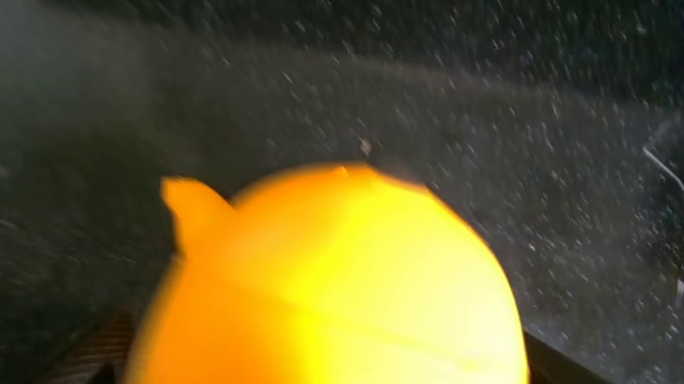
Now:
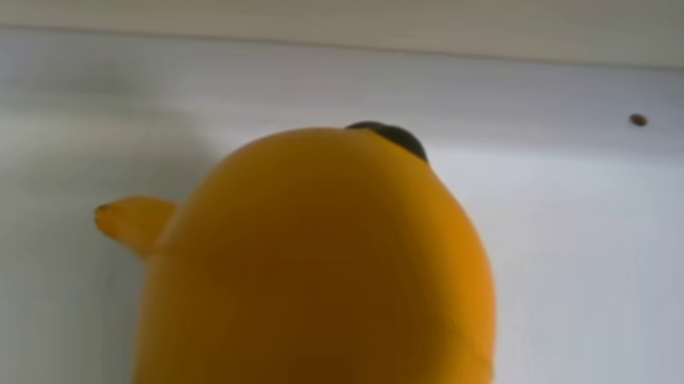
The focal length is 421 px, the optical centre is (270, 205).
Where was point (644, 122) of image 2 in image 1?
out of view
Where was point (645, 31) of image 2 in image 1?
out of view
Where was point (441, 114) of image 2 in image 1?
out of view
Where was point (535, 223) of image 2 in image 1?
out of view
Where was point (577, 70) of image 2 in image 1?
out of view
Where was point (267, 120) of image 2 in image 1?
out of view
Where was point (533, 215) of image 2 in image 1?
out of view
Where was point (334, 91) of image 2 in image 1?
out of view
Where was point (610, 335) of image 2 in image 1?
out of view
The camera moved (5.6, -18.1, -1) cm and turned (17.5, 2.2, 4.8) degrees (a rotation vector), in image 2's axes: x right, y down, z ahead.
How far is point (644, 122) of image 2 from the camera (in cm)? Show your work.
In image 1: out of view, so can't triangulate
Depth ≈ 20.4 cm
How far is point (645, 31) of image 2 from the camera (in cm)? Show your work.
In image 1: out of view, so can't triangulate
Depth ≈ 20.0 cm
